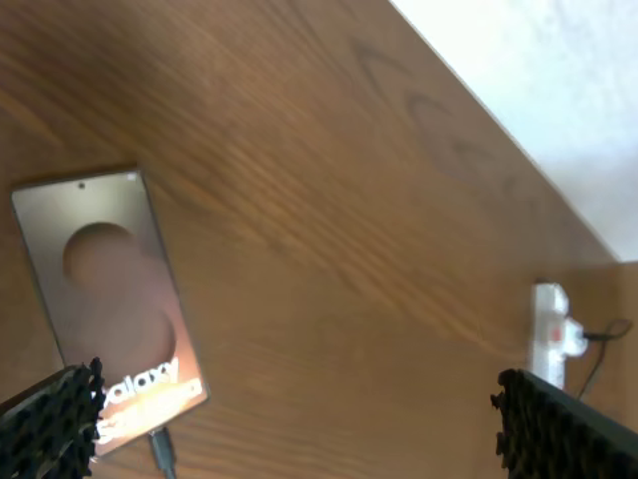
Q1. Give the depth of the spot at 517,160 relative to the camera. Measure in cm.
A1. Approximately 71.4 centimetres.

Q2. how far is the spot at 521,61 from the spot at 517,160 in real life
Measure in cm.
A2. Approximately 18.8 centimetres.

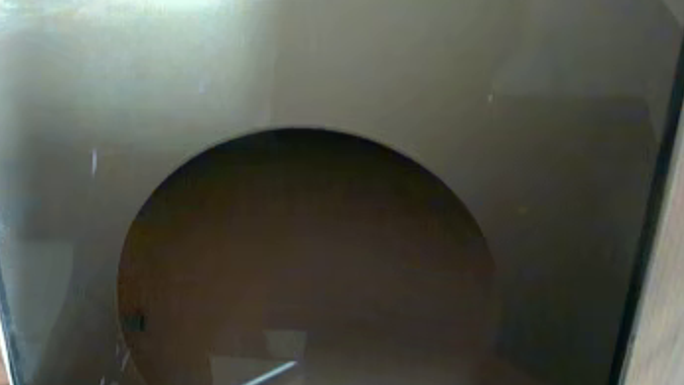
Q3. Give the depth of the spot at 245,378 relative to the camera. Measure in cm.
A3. Approximately 8.1 centimetres.

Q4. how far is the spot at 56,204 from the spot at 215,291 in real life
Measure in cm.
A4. Approximately 2.2 centimetres.

